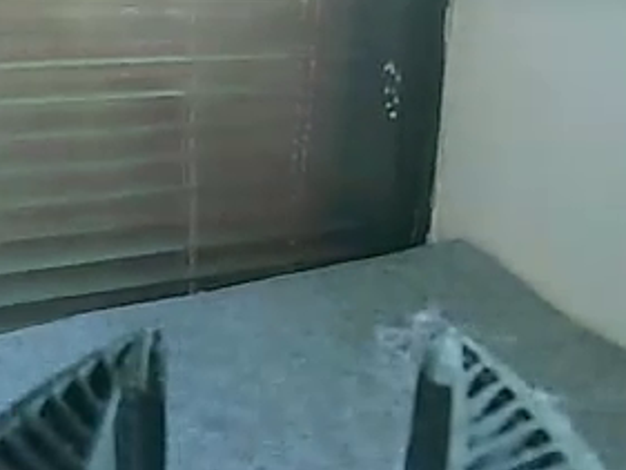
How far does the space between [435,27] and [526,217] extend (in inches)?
6.04

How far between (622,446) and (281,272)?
0.30m

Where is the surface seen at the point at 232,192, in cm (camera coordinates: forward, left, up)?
(72.4, 5.8, 3.1)

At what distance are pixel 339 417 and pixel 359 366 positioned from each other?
55 mm

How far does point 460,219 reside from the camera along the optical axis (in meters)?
0.75

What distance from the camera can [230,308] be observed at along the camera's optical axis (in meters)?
0.66

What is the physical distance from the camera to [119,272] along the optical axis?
70.2 centimetres

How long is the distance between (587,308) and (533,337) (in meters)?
0.05

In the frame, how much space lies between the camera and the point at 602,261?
2.086 ft

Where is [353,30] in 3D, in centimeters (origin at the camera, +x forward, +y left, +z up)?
(72.2, -2.9, 14.8)

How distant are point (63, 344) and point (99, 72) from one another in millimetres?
180

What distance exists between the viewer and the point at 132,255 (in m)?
0.70

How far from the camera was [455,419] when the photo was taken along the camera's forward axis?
0.11 meters

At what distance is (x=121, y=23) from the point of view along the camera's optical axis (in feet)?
2.12

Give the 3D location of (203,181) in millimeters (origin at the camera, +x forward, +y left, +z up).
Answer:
(711, 78, 38)

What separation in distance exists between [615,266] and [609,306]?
0.090ft

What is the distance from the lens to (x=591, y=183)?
2.072ft

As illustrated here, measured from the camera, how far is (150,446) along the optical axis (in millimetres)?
121
